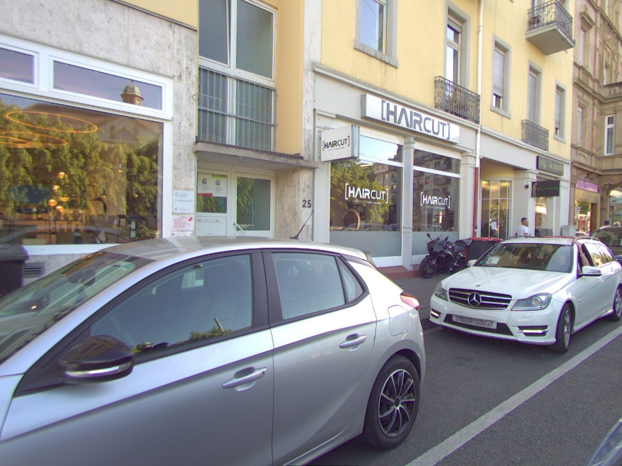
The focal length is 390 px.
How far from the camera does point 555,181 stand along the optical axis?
1450 cm

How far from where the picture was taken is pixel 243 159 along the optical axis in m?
7.19

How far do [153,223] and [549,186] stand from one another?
1439 centimetres

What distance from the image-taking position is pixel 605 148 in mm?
20631

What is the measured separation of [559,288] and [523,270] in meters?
0.61

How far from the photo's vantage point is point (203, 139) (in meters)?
6.18

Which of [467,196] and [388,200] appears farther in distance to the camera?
[467,196]

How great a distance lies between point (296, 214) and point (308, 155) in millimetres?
1154

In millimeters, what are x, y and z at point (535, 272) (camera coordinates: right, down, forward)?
(3082, 521, 5238)

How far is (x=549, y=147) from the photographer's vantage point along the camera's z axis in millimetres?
15640

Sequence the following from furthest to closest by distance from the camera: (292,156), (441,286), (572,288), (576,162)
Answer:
(576,162) → (292,156) → (441,286) → (572,288)

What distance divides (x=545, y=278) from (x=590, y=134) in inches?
749

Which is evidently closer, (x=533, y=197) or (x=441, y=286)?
(x=441, y=286)

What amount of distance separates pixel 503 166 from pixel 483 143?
3.38 meters

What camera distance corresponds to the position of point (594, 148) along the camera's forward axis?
19.7 meters

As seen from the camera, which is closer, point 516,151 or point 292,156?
point 292,156

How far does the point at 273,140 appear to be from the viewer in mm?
8297

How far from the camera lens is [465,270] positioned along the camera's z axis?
5849 mm

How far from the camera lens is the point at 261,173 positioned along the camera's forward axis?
320 inches

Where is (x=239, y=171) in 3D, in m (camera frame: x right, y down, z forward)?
(-1.44, -1.19, 7.79)

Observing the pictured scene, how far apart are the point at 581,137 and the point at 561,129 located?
9.29 ft

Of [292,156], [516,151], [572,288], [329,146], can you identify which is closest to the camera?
[572,288]

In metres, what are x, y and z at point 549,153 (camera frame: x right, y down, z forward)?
(9.97, -3.20, 15.85)
